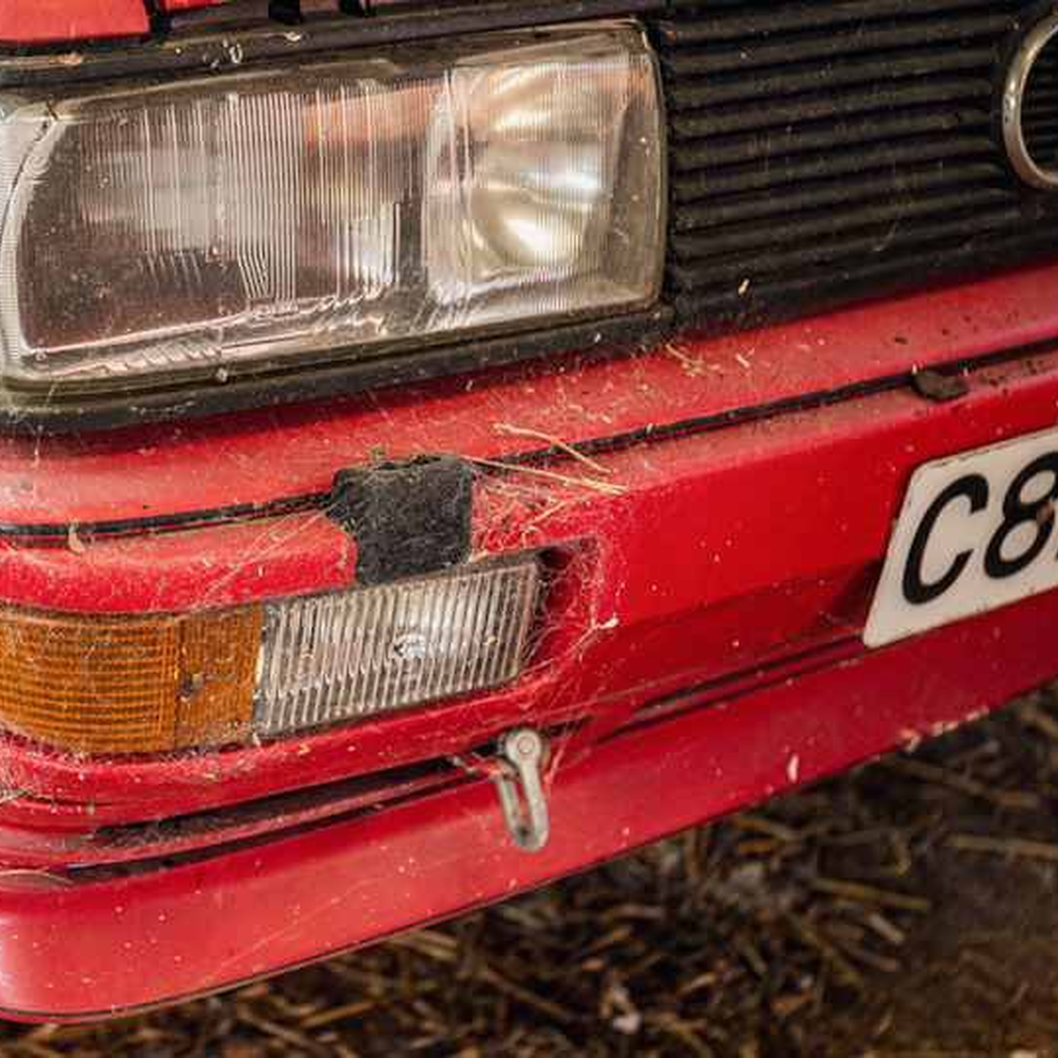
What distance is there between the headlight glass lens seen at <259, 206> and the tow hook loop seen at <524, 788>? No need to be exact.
0.4 m
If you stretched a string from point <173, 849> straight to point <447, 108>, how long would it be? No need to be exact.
0.5 m
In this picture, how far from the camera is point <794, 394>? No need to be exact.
1.4 m
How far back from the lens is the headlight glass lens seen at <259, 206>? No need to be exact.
1.3 m
